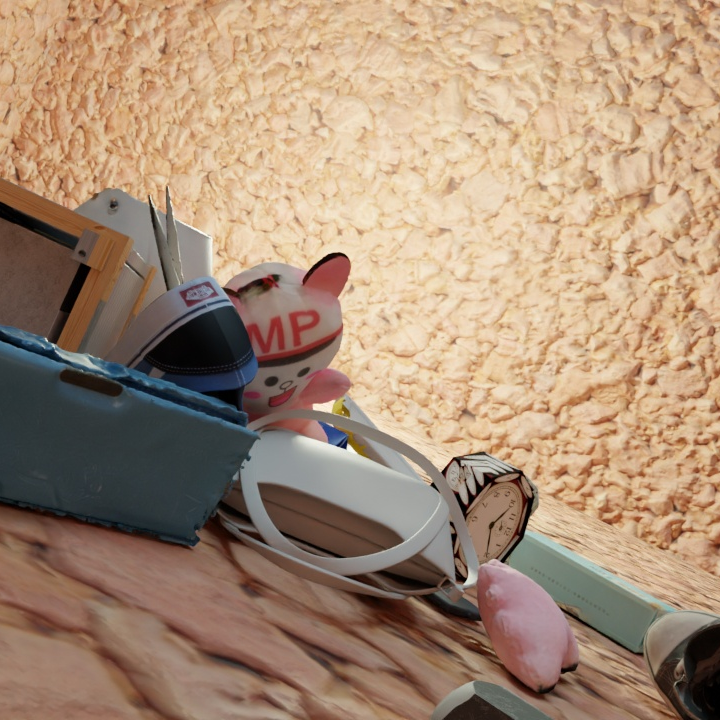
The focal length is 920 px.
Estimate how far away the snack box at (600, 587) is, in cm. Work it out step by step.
Edge pixels: (515, 548), (649, 627)
Real span ≈ 16.1 cm
Apparent span = √((649 − 515)² + (627 − 548)²) = 156 px
Depth = focal length × real span ÷ apparent span = 920 × 16.1 ÷ 156 = 94.9 cm
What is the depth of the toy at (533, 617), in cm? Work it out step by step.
Edge pixels: (479, 565), (560, 677)
Real span ≈ 9.6 cm
Apparent span = √((560 − 479)² + (677 − 565)²) = 138 px
Depth = focal length × real span ÷ apparent span = 920 × 9.6 ÷ 138 = 64.0 cm
